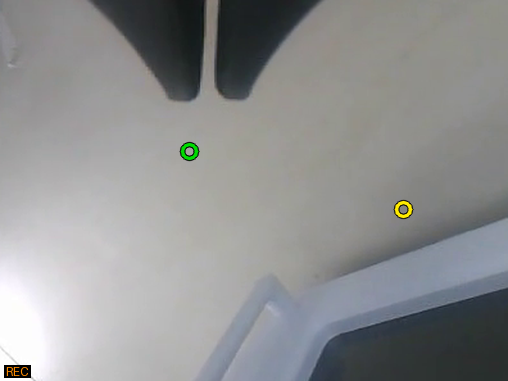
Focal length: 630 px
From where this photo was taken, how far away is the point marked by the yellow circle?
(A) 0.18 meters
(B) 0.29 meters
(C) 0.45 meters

(C)

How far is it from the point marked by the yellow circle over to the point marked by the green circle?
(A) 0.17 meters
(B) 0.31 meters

(A)

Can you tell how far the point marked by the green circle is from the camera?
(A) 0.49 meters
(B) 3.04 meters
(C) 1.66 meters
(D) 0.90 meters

(A)

